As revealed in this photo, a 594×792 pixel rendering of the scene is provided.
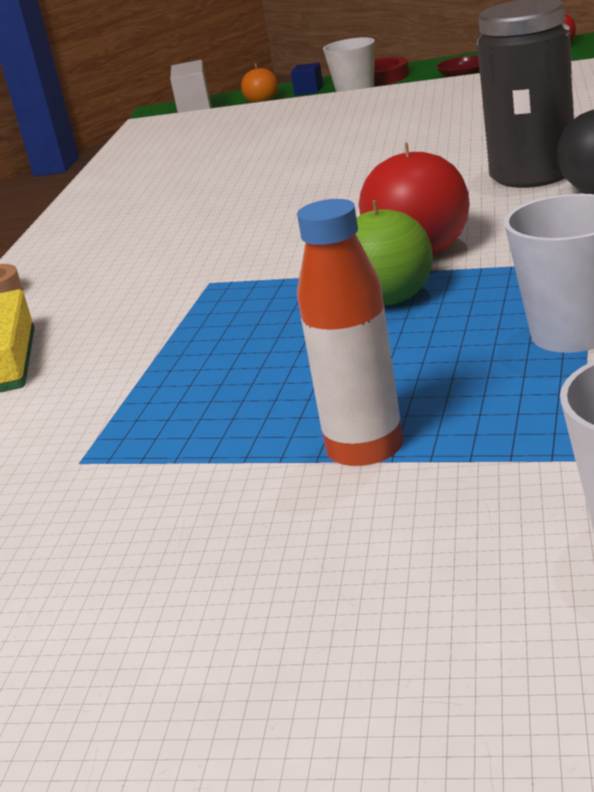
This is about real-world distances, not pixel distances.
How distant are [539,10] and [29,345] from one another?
0.478 meters

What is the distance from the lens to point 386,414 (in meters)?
0.626

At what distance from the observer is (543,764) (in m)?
0.434

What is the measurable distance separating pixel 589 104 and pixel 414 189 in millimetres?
403

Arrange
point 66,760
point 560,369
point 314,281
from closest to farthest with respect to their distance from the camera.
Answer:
point 66,760 < point 314,281 < point 560,369

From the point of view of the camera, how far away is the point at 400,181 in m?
0.833

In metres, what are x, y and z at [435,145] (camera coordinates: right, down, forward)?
(0.135, -0.244, 1.115)

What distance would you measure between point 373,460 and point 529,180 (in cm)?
42.0

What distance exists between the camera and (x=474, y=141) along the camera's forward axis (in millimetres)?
1105

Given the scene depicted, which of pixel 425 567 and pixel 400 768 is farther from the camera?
pixel 425 567

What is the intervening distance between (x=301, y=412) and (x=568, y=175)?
1.169ft

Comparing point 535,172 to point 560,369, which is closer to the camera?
point 560,369

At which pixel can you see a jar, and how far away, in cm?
(525, 90), 92.4 cm

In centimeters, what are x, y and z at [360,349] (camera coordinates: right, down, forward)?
(3.3, -2.4, 60.2)

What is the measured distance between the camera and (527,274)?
0.691 metres

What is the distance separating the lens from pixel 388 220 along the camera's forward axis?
78.2 cm

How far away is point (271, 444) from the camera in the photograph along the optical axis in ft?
2.206

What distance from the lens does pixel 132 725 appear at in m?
0.490
